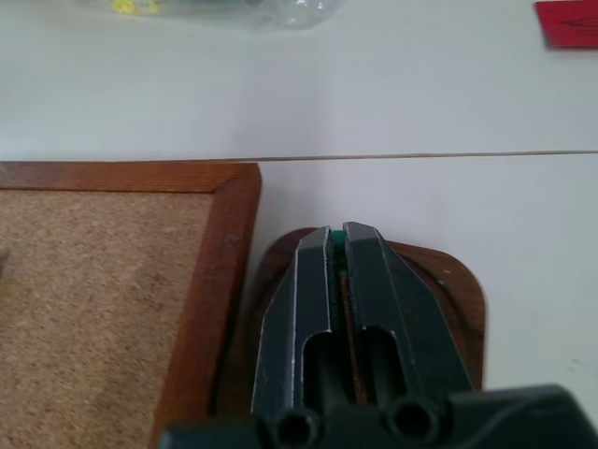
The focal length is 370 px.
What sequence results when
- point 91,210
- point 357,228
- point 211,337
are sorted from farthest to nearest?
1. point 91,210
2. point 211,337
3. point 357,228

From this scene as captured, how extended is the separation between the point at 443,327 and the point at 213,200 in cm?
13.0

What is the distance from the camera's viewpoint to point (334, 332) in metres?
0.063

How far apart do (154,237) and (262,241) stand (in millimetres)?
48

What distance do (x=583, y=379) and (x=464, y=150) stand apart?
0.371 feet

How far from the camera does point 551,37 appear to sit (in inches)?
8.94

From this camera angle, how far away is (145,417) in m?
0.125

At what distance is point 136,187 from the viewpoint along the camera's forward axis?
177mm

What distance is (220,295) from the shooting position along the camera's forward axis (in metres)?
0.145

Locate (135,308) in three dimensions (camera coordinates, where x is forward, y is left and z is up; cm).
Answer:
(14.6, 6.3, -3.3)

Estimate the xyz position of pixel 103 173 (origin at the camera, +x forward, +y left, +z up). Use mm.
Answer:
(182, 96, 26)

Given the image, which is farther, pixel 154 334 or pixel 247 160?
pixel 247 160

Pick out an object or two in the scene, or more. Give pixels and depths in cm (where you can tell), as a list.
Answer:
- tray [457, 295]
- green pushpin [333, 238]: 9.2 cm

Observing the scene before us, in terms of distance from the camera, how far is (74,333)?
142 mm

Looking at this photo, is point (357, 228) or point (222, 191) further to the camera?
point (222, 191)

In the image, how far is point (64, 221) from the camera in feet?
0.557

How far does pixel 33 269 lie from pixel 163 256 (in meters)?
0.058

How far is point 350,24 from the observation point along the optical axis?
25.3cm
